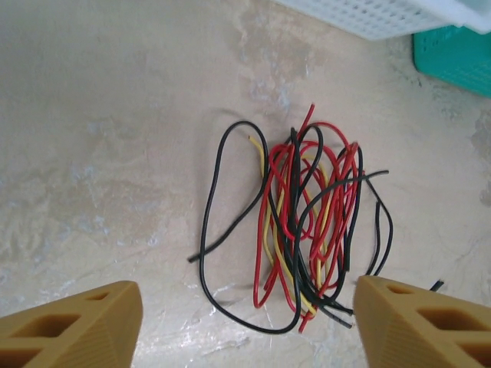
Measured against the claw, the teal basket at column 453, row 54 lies right.
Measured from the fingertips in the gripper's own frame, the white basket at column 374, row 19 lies 0.115 meters right, 0.086 meters up and 0.232 meters forward.
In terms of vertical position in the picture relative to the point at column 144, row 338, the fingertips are further up.
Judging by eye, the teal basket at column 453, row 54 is 0.319 meters from the camera.
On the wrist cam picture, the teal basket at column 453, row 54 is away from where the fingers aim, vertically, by 0.056 meters up.
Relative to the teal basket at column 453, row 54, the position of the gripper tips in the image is lower.
